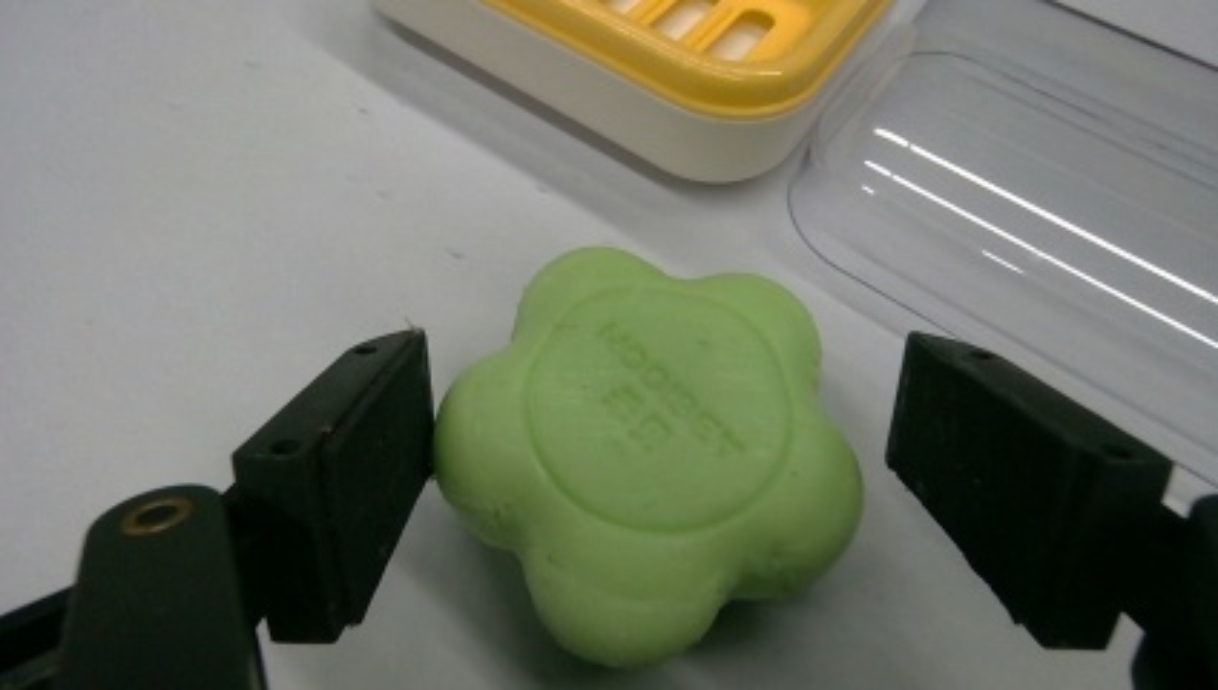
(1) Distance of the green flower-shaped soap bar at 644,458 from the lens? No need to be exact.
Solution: 9 cm
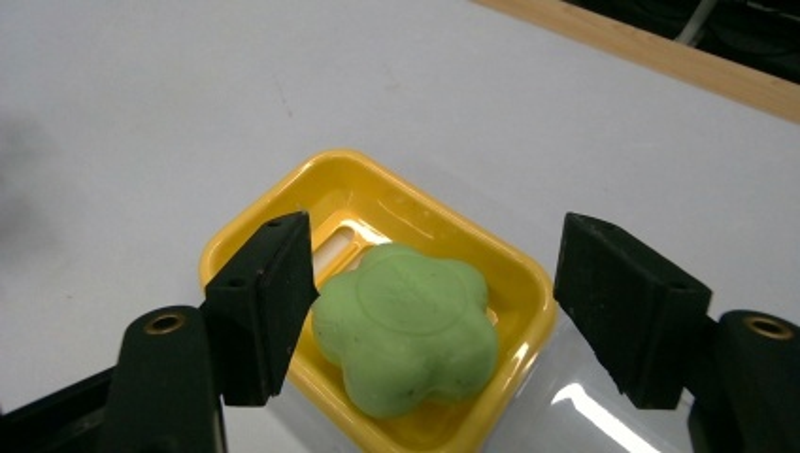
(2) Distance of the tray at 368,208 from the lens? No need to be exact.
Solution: 20 cm
